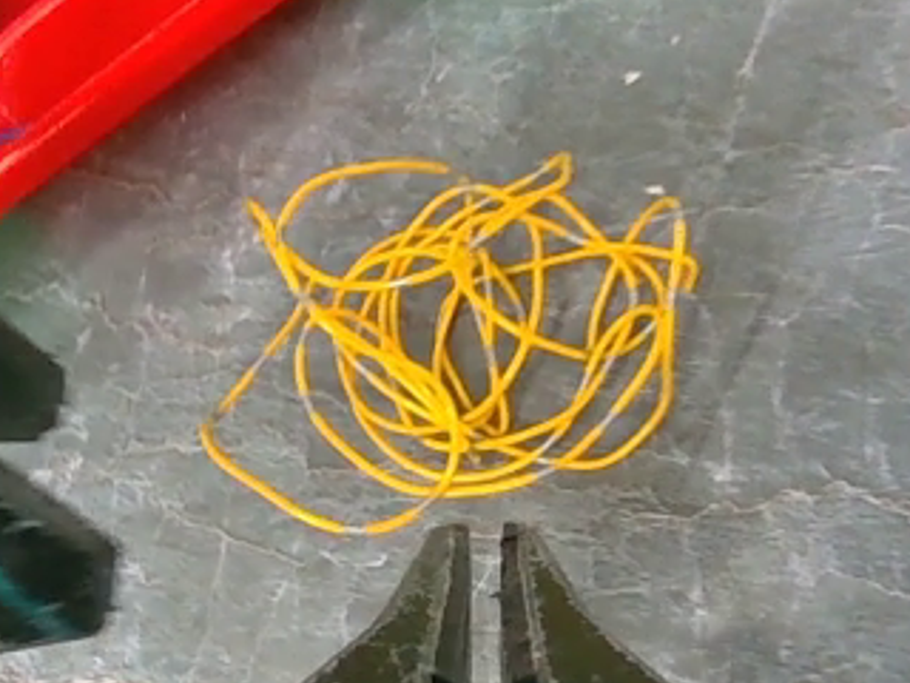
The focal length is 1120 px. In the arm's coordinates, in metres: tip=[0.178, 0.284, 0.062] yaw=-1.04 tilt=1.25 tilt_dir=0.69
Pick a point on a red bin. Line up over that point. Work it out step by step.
Red bin: pixel (78, 18)
Where the gripper would land: (611, 615)
Gap right in the image: about -0.096 m
Gap up in the image: about 0.126 m
Image right, in the arm's axes = (cos(yaw), sin(yaw)) = (cos(-1.04), sin(-1.04)) = (0.506, -0.862)
Image up, in the arm's axes = (-sin(yaw), cos(yaw)) = (0.862, 0.506)
Move = gap right * image right + gap up * image up = -0.096 * (0.506, -0.862) + 0.126 * (0.862, 0.506) = (0.060, 0.147) m
New position = tip + move = (0.178, 0.284) + (0.060, 0.147) = (0.238, 0.431) m
Length of the move = sqrt(0.060^2 + 0.147^2) = 0.159 m
Lined up before moving (within 0.02 m)? 0.159 >= 0.02, so no
